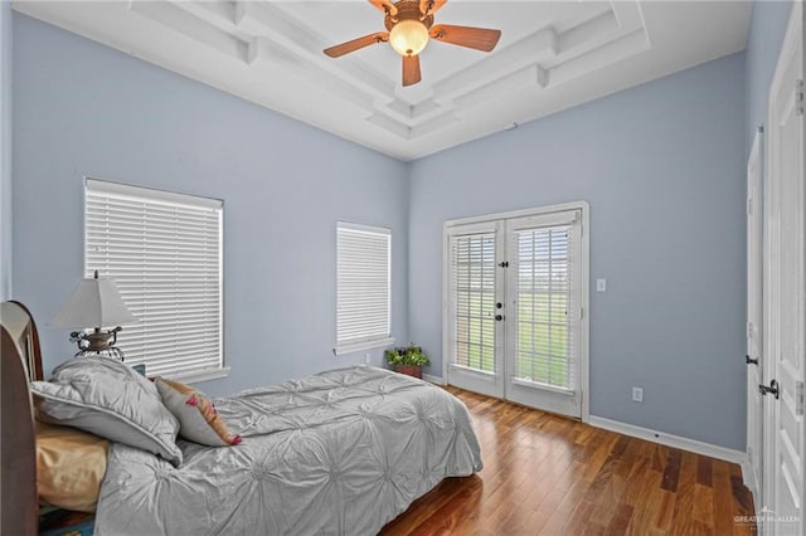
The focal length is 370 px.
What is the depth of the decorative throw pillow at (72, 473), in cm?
122.7
